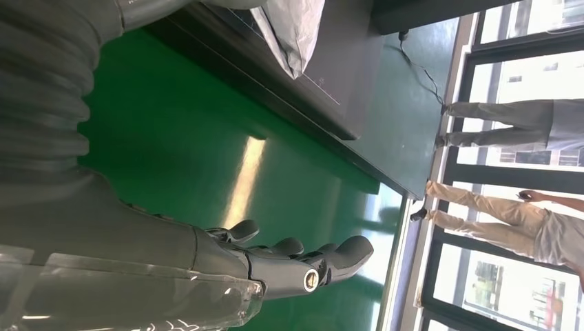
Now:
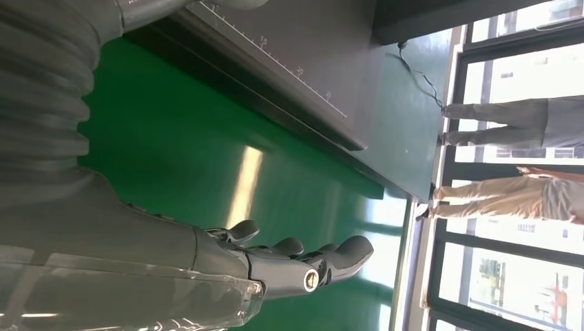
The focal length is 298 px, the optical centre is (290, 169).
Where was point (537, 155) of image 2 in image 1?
[541, 161]
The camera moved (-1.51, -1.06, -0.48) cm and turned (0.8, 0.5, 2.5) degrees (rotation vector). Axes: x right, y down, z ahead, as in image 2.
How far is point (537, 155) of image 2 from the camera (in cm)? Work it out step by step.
Same point in image 1: (541, 161)
Lens distortion: small
Without the rotation = (541, 161) rotated by (-0.8, -0.5, -2.5) degrees = (536, 154)
Parallax in x = 536 − 537 = -1 px, too small to triangulate
Depth by eye ≈ 245.1 cm
